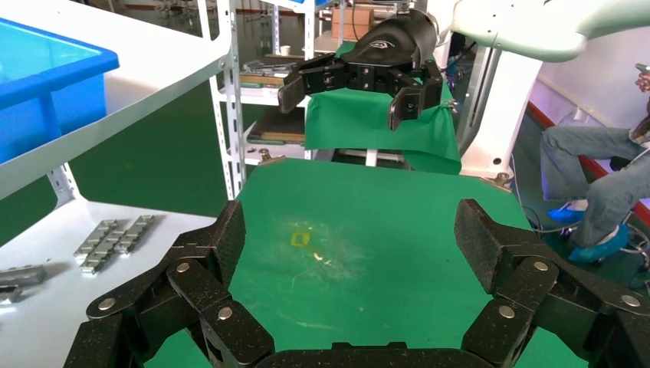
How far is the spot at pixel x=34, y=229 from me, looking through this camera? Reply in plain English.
Measured from the camera, the spot at pixel x=34, y=229 is 72.1 cm away.
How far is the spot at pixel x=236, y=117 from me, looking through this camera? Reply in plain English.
Measured from the camera, the spot at pixel x=236, y=117 is 64.1 cm away.
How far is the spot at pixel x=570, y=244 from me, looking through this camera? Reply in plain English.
Measured from the camera, the spot at pixel x=570, y=244 is 181.7 cm away.
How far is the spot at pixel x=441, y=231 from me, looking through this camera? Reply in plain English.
Measured from the camera, the spot at pixel x=441, y=231 is 63.5 cm away.
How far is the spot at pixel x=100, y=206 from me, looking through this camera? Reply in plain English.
Measured from the camera, the spot at pixel x=100, y=206 is 80.3 cm away.
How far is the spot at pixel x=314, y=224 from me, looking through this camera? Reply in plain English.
Measured from the camera, the spot at pixel x=314, y=224 is 62.9 cm away.
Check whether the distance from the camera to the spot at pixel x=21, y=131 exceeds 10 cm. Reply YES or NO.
YES
